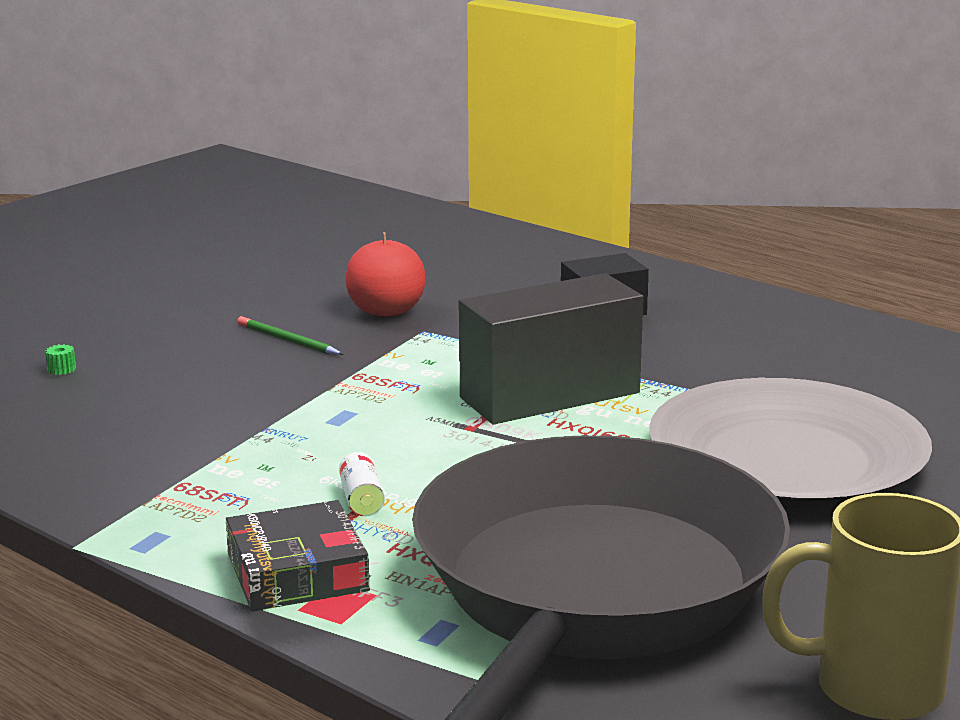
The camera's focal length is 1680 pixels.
Which lies at the greater depth: the gear located at (60, 359) or pixel (55, 693)?

pixel (55, 693)

From where the camera stands, is pixel (183, 104) or the plate located at (798, 435) closer?

the plate located at (798, 435)

Distance of the box located at (549, 347) from camera < 1 metre? Answer yes or no.

no

How far is the box located at (549, 347) away from the gear located at (60, 359)?

0.41 metres

nearer the camera? pixel (845, 389) or pixel (840, 545)

pixel (840, 545)

